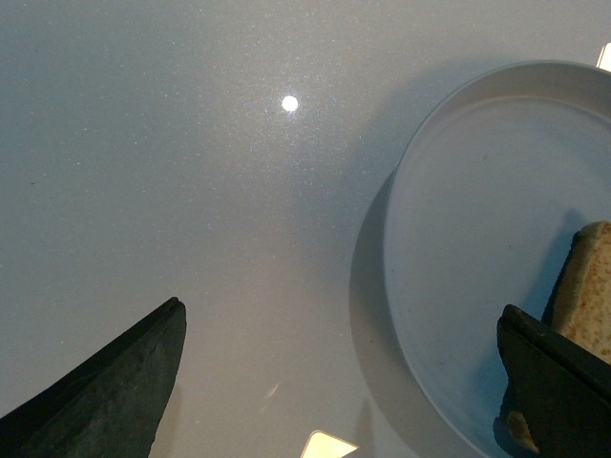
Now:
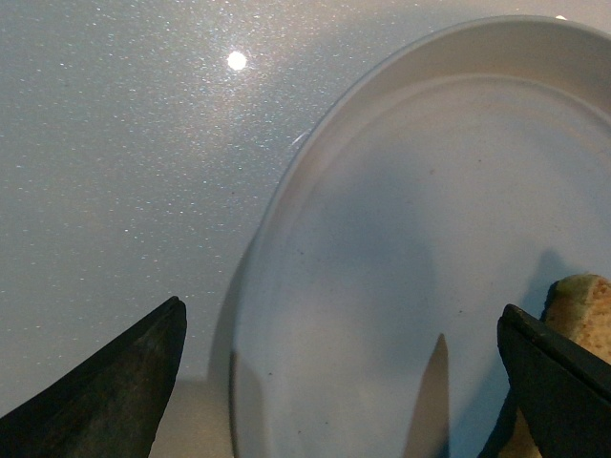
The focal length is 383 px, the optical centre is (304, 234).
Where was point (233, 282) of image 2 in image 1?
[361, 224]
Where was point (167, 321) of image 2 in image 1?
on the gripper
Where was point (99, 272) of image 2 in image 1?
[284, 218]
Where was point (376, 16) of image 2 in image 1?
[440, 67]
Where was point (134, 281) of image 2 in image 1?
[303, 224]
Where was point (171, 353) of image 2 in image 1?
on the gripper
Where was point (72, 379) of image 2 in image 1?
on the gripper
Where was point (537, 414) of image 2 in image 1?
on the gripper
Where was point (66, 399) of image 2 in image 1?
on the gripper
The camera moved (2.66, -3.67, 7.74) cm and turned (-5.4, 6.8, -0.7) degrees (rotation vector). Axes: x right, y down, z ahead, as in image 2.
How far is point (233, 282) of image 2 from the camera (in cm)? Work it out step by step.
In image 1: (361, 224)
Lens distortion: small
Corrected for the turn = (361, 224) rotated by (5.4, -6.8, 0.7) degrees = (316, 188)
Disparity in y = 188 - 282 = -94 px
Pixels from centre = 188 - 234 = -46 px
Depth = (focal length * move down - pixels from centre * move ahead) / disparity = (383 * (-3.67) - (-46) * 7.74) / (-94) = (-1405.61 - (-356.04)) / (-94) = -1049.57 / (-94) = 11.2 cm
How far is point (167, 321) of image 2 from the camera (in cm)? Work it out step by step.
In image 1: it moves with the camera, so can't triangulate
Depth by eye ~ 8.8 cm
